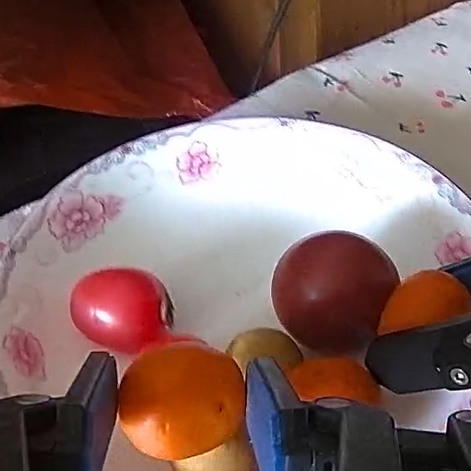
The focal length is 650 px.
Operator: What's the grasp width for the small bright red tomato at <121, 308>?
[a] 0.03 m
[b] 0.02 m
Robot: a
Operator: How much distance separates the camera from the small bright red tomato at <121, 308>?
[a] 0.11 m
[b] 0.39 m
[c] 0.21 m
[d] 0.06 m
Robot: c
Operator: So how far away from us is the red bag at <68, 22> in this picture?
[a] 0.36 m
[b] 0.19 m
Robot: a
